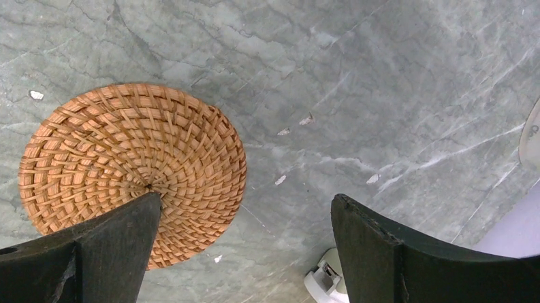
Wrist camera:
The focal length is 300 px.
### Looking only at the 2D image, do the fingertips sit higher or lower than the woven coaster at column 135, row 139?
lower

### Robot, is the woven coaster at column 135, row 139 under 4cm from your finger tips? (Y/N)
N

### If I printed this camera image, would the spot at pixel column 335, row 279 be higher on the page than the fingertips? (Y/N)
N

